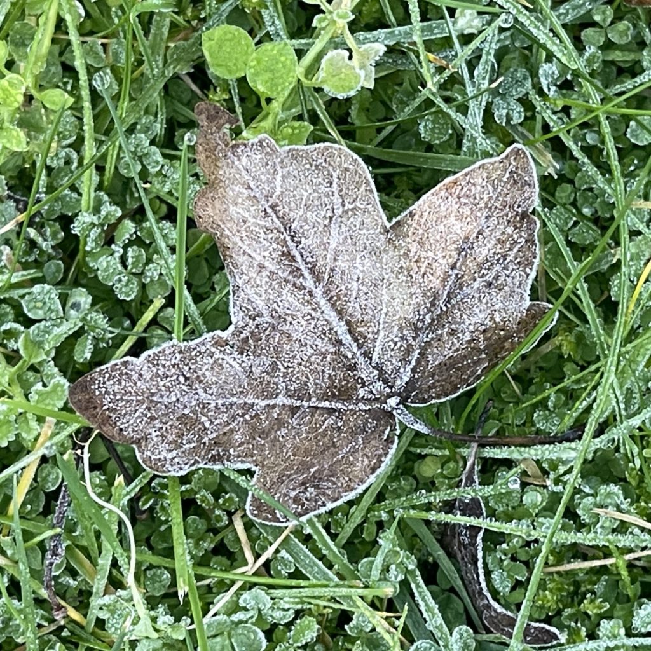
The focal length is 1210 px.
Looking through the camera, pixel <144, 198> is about 0.18 m away.
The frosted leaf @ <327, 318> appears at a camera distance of 0.17 m.
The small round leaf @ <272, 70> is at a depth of 0.17 m.
